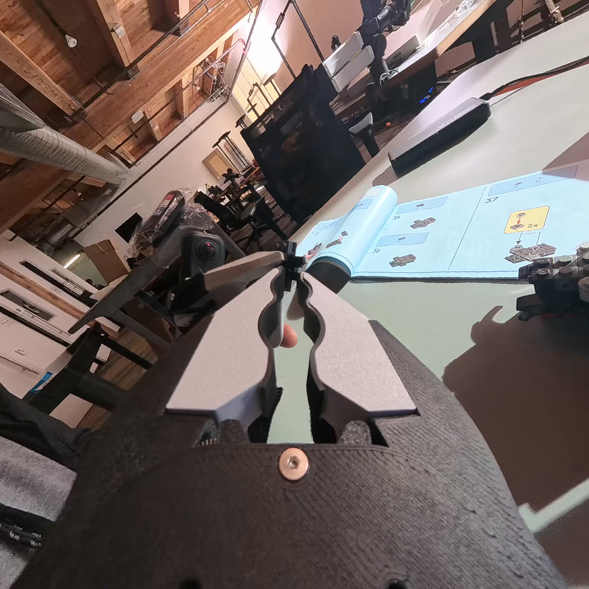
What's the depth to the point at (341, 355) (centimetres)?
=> 8.1 centimetres
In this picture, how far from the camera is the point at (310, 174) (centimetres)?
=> 129.1 centimetres
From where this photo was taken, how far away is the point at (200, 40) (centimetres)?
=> 447.0 centimetres
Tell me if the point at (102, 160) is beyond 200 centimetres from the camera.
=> yes
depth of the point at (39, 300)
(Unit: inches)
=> 179.8 inches
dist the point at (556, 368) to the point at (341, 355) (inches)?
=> 5.1 inches
